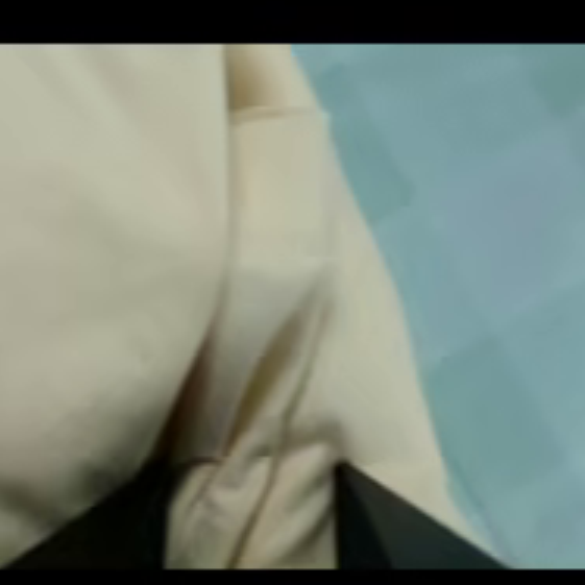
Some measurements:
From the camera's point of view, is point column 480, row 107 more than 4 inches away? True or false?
True
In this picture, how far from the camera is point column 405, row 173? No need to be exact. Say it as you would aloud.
Nine inches
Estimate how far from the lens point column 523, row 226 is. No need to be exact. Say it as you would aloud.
Nine inches
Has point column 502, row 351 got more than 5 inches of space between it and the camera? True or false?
True
